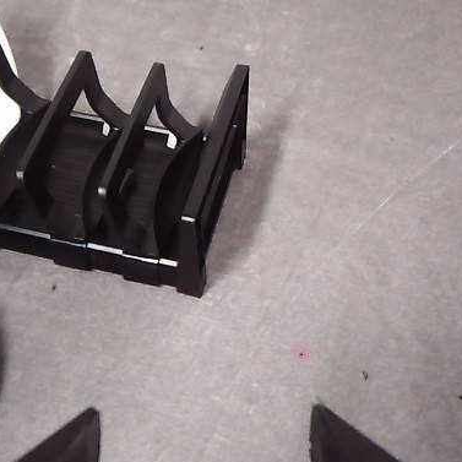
the rack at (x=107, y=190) vertical alignment error from the gripper axis, hand camera: 0.02 meters up
hand lateral shift for the rack: 0.05 meters to the left
the rack along-axis offset from the gripper tips: 0.18 meters
